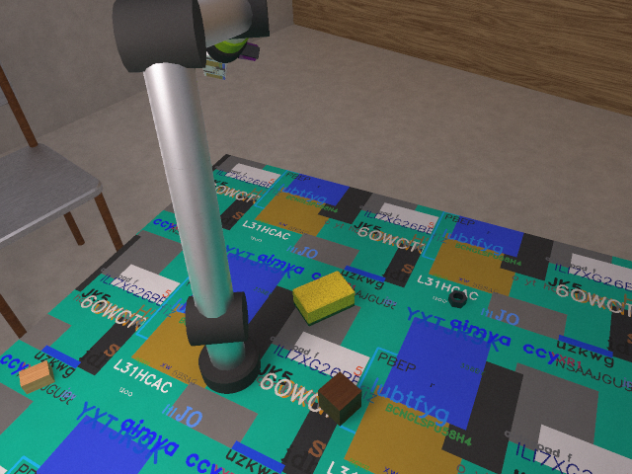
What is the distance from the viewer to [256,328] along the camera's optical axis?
80.3 cm

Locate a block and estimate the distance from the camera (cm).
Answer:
(37, 377), 72.6 cm

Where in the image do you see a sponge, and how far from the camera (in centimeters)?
[323,297], 79.7 centimeters

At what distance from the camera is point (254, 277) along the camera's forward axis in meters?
0.885

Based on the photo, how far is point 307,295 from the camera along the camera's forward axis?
80.1cm

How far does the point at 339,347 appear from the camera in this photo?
2.526 ft

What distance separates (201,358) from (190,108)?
14.83 inches

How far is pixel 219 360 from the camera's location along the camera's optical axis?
0.691 m

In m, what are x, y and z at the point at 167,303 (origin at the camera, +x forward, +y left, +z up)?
(0.848, 0.252, -0.113)

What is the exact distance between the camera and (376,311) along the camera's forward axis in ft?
2.686

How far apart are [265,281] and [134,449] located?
0.332 m

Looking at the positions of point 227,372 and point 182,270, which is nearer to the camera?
point 227,372

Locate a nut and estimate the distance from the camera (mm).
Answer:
(457, 295), 829 mm

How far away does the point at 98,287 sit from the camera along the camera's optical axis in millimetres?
881

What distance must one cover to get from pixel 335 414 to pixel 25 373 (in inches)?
18.01

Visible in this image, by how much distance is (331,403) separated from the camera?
65.7cm

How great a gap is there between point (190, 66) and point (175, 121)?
0.185ft

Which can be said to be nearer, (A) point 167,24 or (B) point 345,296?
(A) point 167,24

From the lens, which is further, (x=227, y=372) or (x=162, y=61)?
(x=227, y=372)

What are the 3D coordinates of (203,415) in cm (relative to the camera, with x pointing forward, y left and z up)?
(69.5, 15.6, -24.8)
